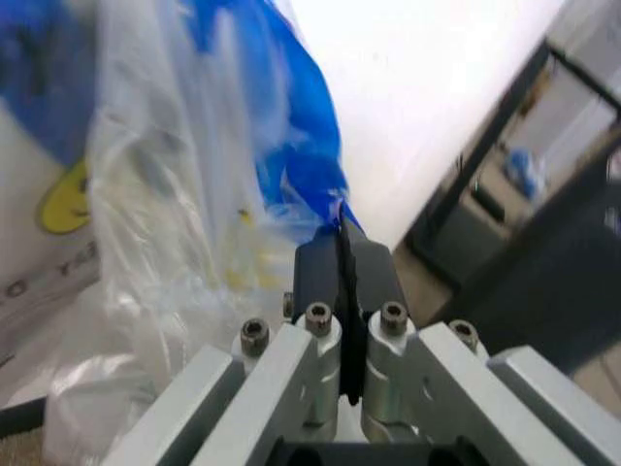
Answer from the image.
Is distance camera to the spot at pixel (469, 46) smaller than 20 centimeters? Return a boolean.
False
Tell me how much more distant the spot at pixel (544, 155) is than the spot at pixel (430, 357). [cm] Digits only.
192.1
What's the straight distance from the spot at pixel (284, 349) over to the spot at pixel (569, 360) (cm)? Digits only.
68.2
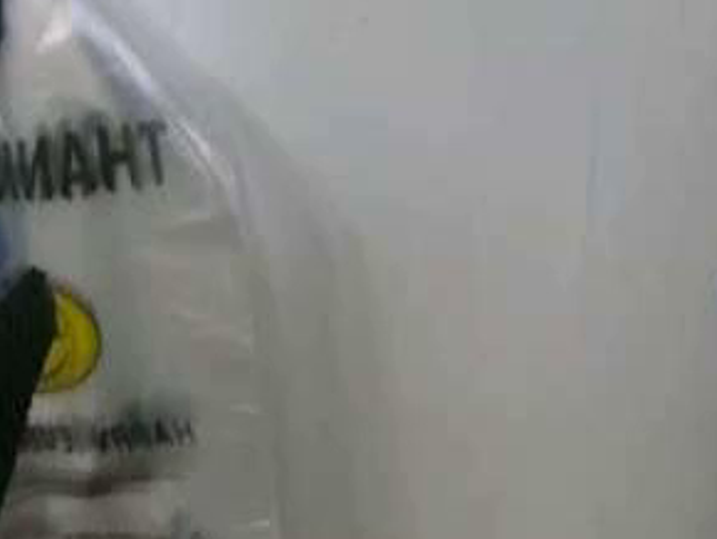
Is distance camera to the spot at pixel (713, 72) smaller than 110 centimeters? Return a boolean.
True
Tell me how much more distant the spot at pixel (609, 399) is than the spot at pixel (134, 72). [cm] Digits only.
9.8
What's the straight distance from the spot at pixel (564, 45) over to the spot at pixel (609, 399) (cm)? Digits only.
18.7
